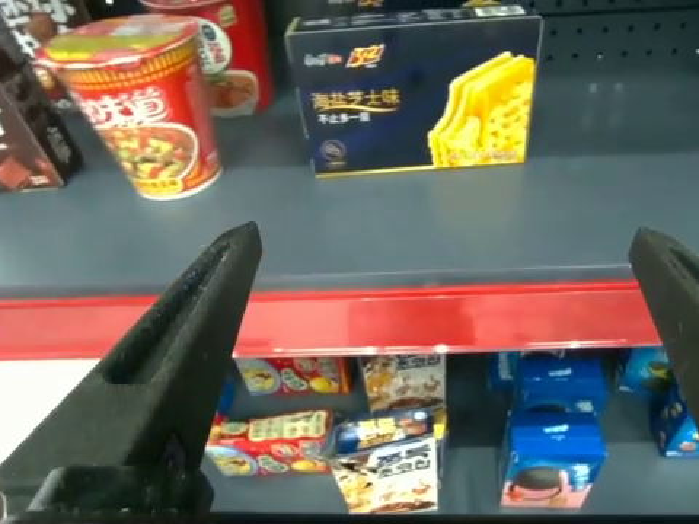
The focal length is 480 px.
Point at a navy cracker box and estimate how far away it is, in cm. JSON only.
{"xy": [415, 99], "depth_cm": 30.4}
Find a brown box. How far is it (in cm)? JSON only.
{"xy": [10, 152], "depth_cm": 31.3}
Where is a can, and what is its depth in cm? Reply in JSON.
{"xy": [124, 64], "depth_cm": 25.5}
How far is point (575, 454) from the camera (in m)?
0.455
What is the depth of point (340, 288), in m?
0.265
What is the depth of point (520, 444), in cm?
46.2
